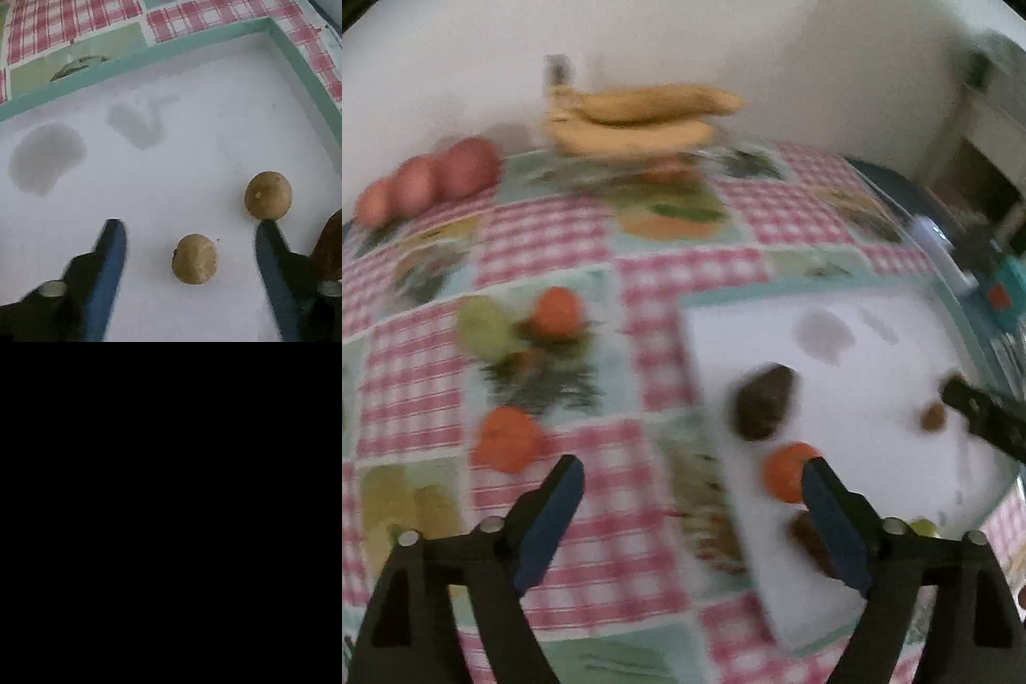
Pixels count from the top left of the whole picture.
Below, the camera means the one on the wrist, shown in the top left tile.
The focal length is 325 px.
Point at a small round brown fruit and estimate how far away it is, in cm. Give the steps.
Location: (194, 258)
Endpoints: (171, 259), (218, 259)
Size in pixels = 218 - 171 = 47 px
Physical size ~ 2.3 cm
Distance from the camera = focal length * physical size / size in pixels = 325 * 2.3 / 47 = 15.9 cm
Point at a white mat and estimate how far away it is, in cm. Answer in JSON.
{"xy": [190, 109], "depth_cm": 21.3}
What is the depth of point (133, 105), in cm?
21.7
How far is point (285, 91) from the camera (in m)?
0.21
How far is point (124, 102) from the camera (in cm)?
21.9
